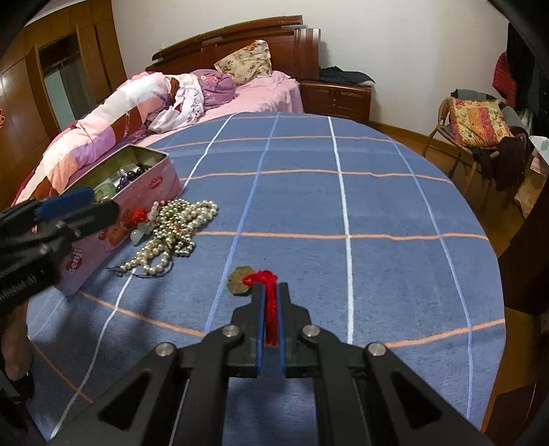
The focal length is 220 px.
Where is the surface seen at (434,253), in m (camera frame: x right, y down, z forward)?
(0.134, 0.023, 0.141)

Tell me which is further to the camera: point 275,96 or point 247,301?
point 275,96

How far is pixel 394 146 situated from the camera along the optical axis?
0.256m

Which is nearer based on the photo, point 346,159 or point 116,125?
point 346,159

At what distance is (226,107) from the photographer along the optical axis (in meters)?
0.998

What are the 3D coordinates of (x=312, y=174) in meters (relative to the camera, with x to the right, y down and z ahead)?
(0.041, -0.054, 0.229)

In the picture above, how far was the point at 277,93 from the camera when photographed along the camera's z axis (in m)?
1.167

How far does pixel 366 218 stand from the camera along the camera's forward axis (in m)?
0.178

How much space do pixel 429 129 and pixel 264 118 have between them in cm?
195.3

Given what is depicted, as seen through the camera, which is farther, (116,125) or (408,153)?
(116,125)

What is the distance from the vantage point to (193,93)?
3.005ft

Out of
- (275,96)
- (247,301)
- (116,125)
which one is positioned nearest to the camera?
(247,301)

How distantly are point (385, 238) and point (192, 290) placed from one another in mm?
158

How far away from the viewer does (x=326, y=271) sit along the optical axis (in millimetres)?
149

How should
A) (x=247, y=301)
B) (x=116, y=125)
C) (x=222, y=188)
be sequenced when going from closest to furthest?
(x=247, y=301), (x=222, y=188), (x=116, y=125)

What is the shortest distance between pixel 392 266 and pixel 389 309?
3.6cm

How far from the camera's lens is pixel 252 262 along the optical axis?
0.161m

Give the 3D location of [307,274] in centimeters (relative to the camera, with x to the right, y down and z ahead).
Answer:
(2.4, 3.6, 14.9)

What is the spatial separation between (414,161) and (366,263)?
0.180 m

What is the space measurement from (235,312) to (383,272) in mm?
110

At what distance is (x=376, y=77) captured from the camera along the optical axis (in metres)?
1.374

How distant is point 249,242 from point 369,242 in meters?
0.098

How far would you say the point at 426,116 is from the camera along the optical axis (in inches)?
54.96
